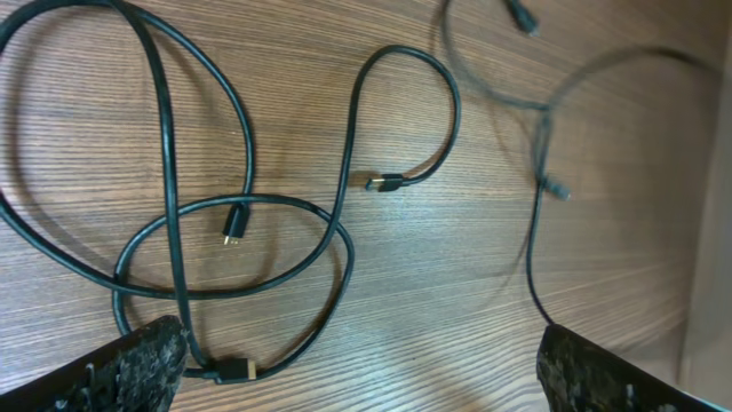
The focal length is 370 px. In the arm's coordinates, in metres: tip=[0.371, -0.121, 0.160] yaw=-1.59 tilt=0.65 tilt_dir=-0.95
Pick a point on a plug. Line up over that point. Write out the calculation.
Plug: pixel (237, 219)
Going straight down, the gripper lands at: (226, 237)
Error right in the picture ≈ 0.006 m
Error up in the picture ≈ 0.012 m
Picture right, in the arm's axes = (cos(yaw), sin(yaw)) = (cos(-1.59), sin(-1.59)) = (-0.019, -1.000)
Picture up, in the arm's axes = (-sin(yaw), cos(yaw)) = (1.000, -0.019)
Move = error right * picture right + error up * picture up = 0.006 * (-0.019, -1.000) + 0.012 * (1.000, -0.019) = (0.012, -0.006) m
New position = tip + move = (0.371, -0.121) + (0.012, -0.006) = (0.383, -0.127) m
Distance to move = sqrt(0.012^2 + (-0.006)^2) = 0.013 m
Lined up already (within 0.02 m)? 0.013 < 0.02, so yes
